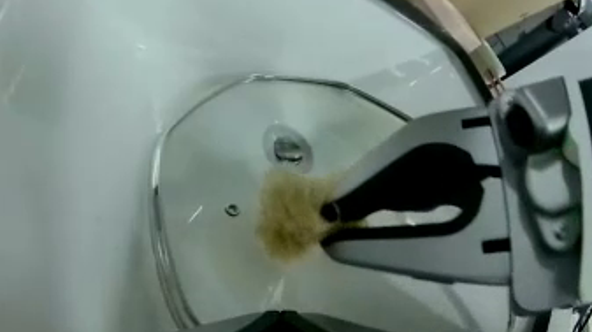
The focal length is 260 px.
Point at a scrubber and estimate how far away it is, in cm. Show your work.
Pixel: (283, 218)
Edges: (280, 170), (317, 245)
Size in the image = √((317 − 280)² + (245 − 170)²) = 84 px
Real size ≈ 5.1 cm
Depth = focal length × real size ÷ size in the image = 260 × 5.1 ÷ 84 = 15.8 cm
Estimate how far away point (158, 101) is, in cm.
18.5
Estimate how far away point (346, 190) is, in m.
0.16
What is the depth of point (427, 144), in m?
0.13
